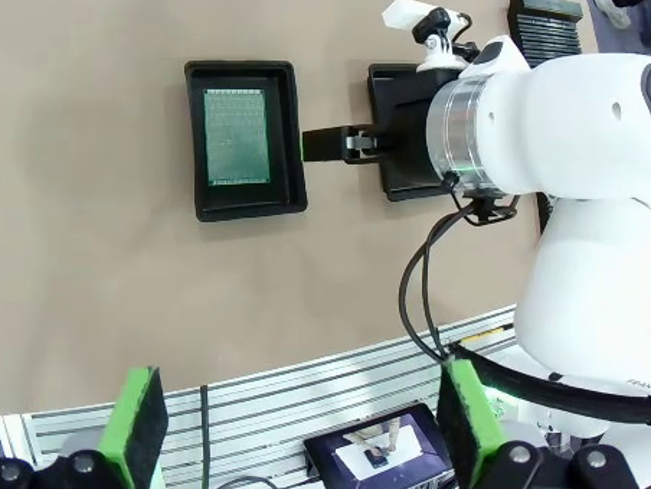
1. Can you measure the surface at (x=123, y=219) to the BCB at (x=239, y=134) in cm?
17.7
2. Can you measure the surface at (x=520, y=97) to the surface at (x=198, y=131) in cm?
40.9
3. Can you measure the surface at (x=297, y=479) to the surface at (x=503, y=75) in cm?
74.7
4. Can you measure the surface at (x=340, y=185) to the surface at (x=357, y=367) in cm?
34.2
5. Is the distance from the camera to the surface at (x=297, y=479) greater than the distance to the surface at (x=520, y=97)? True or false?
true
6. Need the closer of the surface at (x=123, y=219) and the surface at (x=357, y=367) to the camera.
surface at (x=123, y=219)
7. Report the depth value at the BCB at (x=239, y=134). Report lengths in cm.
62.8
